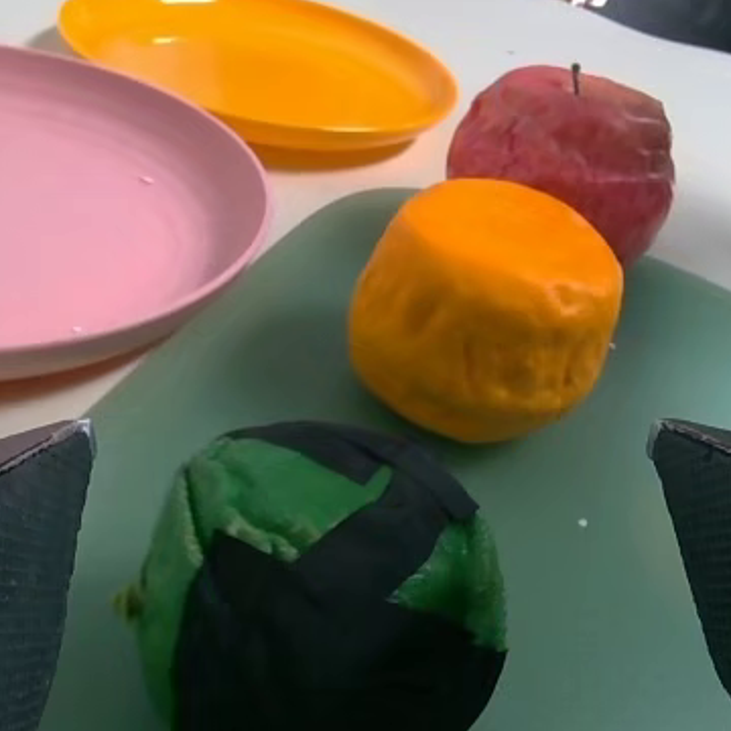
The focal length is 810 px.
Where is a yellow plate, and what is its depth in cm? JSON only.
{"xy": [297, 72], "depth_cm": 43.1}
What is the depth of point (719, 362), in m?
0.27
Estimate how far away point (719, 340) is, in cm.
28.7
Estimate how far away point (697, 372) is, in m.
0.27
